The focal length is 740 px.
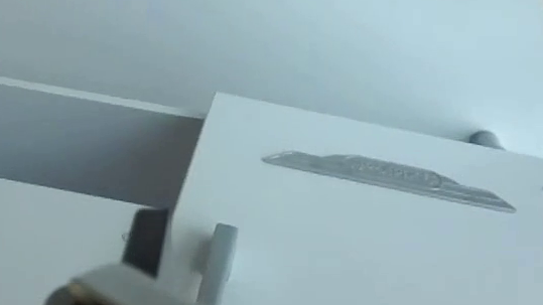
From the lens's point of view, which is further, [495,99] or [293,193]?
[495,99]

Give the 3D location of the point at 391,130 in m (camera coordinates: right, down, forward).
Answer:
(0.082, -0.015, 0.511)

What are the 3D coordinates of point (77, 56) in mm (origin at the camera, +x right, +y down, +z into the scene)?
(-159, -78, 593)

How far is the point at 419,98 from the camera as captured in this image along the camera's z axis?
0.567m

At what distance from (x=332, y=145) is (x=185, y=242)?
0.427 ft

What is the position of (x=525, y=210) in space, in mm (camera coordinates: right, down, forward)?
(157, 36, 470)

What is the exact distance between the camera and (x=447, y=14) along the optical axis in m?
0.523

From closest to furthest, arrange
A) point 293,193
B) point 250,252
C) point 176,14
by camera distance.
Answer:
point 250,252
point 293,193
point 176,14

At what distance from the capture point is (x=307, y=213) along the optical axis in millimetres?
445

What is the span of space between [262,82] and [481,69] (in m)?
0.163

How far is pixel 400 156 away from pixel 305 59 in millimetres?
116

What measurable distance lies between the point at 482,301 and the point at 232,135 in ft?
0.607

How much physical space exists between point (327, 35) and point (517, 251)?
0.205 metres

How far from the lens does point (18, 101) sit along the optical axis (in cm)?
54.1

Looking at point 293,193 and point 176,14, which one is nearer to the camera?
point 293,193

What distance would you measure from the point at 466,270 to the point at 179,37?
27.7 centimetres

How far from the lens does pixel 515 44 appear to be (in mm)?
530

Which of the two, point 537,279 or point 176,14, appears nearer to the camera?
point 537,279

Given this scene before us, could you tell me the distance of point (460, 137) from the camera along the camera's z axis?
0.583 m

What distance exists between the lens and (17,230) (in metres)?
0.423

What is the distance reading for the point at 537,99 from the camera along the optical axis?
0.553 metres

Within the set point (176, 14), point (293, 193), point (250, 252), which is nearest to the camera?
point (250, 252)

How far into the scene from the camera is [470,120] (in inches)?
22.56
